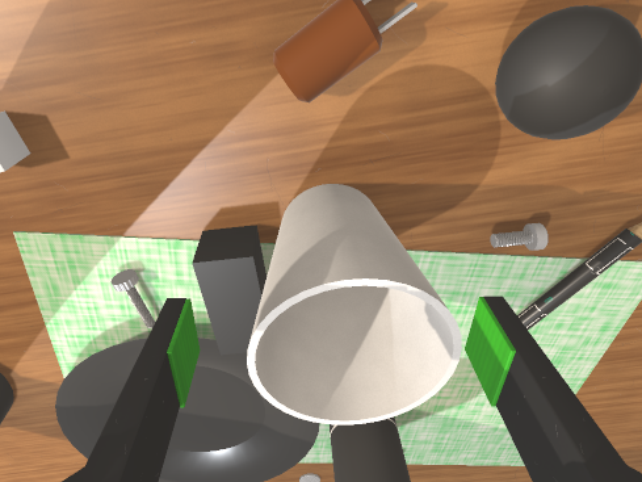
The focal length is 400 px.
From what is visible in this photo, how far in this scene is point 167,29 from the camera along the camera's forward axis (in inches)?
6.60

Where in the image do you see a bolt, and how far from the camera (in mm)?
[527,237], 233 mm

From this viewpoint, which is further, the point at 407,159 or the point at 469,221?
the point at 469,221

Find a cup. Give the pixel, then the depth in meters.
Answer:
(349, 328), 0.207 meters

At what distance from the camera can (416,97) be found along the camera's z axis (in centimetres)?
19.4

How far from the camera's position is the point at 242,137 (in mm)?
197

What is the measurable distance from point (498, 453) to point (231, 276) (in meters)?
0.316

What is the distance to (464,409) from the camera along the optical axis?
336 millimetres

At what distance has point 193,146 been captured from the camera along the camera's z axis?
0.649 feet

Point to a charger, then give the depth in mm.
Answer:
[332, 45], 154 mm

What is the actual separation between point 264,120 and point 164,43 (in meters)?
0.055

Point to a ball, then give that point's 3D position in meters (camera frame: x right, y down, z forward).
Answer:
[570, 72], at (0.089, -0.060, 0.147)

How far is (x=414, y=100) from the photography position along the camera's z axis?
19.4 centimetres

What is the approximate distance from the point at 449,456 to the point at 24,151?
0.398 metres

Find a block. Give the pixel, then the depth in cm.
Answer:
(231,283), 20.8 cm

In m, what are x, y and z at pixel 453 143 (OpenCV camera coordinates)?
(0.067, -0.050, 0.209)

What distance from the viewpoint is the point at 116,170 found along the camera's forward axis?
201mm

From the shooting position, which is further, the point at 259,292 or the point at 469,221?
the point at 469,221

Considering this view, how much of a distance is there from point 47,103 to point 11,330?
0.542 ft

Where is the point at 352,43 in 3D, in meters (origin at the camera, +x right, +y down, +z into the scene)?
(0.012, -0.077, 0.154)

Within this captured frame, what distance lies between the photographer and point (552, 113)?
0.157 metres

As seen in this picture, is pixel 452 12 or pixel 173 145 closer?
pixel 452 12

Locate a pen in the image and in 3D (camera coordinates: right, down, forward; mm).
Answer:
[586, 272], at (158, 18, 251)
